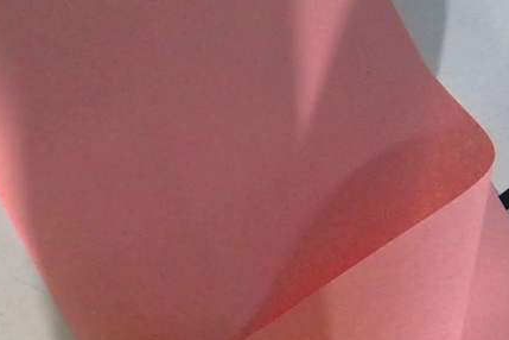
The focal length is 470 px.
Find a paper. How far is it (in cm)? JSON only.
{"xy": [236, 172], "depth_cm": 10.0}
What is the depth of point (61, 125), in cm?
9.5
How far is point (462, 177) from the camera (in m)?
0.11
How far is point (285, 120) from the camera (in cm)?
10.2
